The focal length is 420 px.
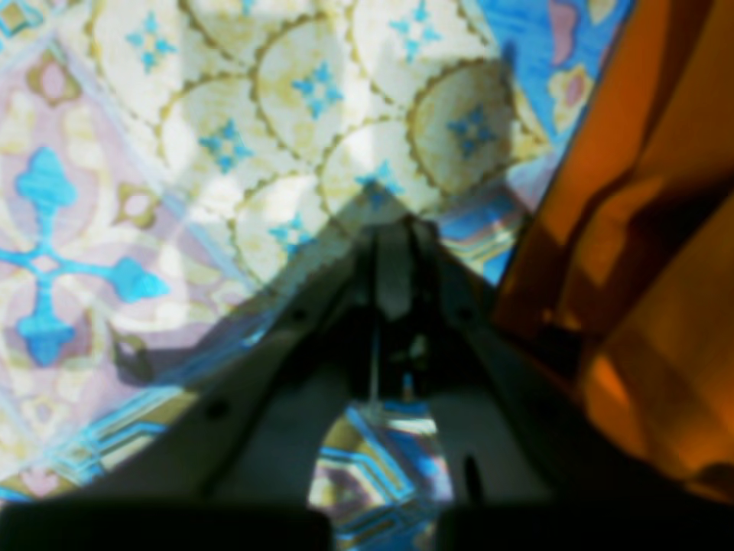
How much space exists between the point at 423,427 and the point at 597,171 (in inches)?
3.65

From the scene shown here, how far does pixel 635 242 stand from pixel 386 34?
84 mm

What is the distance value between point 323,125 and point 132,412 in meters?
0.107

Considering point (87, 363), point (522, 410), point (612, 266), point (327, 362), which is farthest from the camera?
point (87, 363)

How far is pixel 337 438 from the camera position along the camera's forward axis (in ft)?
0.448

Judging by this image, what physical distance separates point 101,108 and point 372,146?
70 mm

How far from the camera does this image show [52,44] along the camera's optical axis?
0.106 meters

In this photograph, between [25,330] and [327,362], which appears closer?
[327,362]

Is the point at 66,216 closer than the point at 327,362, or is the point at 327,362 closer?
the point at 327,362

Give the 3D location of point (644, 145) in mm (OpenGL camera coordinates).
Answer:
(72, 34, -102)

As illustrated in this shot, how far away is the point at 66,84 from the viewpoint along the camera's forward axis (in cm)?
10.9

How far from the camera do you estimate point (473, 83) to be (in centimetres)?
10.5

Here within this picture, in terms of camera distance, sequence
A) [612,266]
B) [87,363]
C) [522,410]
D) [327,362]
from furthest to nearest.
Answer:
[87,363] > [612,266] > [327,362] > [522,410]

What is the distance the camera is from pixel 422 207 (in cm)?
11.5

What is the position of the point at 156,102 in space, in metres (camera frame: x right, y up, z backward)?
(-0.053, 0.044, -0.109)

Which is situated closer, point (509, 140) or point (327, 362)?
point (327, 362)

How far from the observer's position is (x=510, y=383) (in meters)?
0.069

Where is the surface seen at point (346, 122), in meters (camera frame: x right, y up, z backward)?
(-0.005, 0.040, -0.109)

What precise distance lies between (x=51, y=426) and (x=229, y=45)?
0.425ft

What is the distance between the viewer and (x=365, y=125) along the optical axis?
0.109 metres

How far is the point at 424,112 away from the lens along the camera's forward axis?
0.354 feet

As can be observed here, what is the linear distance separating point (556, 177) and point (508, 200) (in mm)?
14

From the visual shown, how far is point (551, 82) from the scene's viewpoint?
0.105 meters
